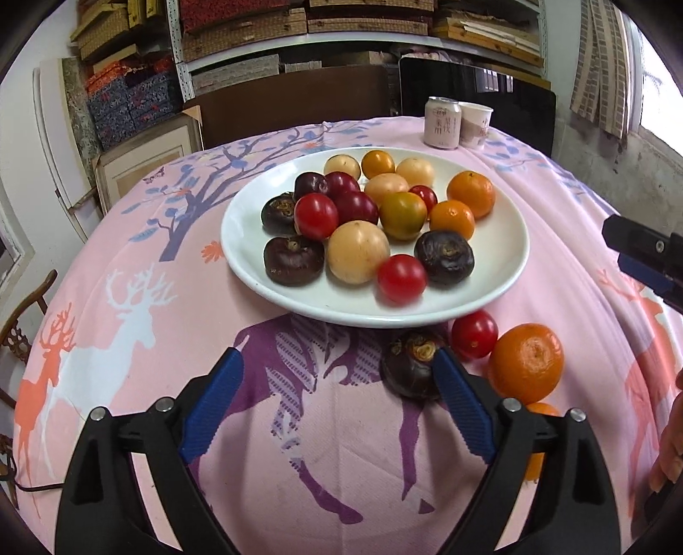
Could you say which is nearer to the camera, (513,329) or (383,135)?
(513,329)

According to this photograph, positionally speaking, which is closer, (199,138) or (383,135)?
(383,135)

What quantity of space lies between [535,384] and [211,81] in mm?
1329

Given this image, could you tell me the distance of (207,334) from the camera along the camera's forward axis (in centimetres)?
16.5

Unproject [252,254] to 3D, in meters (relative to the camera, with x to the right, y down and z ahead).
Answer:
(-0.064, -0.020, 0.189)

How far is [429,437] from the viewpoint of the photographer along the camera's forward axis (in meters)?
0.111

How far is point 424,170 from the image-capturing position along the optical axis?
24.5 cm

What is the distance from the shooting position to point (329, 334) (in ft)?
0.524

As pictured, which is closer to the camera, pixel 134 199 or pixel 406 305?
pixel 406 305

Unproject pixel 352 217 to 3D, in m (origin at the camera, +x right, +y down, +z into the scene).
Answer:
(0.011, -0.046, 0.186)

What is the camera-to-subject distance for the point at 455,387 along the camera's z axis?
0.088m

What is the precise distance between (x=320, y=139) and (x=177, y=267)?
34.6 cm

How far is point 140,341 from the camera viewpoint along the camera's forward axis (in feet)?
0.521

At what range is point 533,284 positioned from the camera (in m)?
0.171

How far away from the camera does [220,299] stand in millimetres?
185

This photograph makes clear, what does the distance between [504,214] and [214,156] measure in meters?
0.502

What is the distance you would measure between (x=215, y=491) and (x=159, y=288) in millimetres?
177

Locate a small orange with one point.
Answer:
(535, 466)
